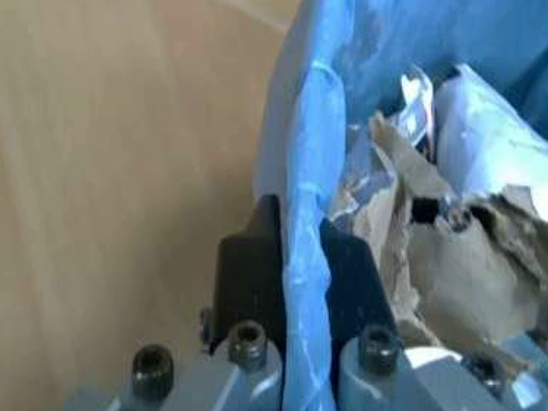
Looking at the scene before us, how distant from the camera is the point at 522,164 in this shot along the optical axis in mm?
204

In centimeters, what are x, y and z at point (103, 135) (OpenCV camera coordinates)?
(-14.3, -4.4, 38.7)

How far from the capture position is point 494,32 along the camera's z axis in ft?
0.716

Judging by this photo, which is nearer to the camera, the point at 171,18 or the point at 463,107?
the point at 463,107

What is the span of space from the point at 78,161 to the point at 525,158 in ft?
1.031

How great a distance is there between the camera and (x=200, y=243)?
0.378m

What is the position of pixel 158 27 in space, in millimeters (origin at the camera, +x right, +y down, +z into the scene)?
(-107, -124, 434)

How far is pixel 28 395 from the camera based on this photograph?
314 mm

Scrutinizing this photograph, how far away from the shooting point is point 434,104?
0.224 meters

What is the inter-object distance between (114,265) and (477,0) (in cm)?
27.4

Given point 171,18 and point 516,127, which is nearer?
point 516,127

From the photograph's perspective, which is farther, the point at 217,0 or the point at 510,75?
the point at 217,0

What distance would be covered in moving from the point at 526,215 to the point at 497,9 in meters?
0.068

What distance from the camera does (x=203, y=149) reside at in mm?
404

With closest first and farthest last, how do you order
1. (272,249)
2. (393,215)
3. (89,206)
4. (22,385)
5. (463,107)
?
(272,249) → (393,215) → (463,107) → (22,385) → (89,206)

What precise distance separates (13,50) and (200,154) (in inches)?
7.01

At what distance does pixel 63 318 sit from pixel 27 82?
0.162 meters

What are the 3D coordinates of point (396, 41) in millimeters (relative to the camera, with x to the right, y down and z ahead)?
(51, -52, 204)

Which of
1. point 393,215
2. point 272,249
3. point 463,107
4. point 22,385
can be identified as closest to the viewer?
point 272,249

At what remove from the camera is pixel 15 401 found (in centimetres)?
31.1

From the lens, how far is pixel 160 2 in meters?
0.445

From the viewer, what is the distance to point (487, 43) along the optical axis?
8.73 inches

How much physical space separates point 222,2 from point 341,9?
0.347m
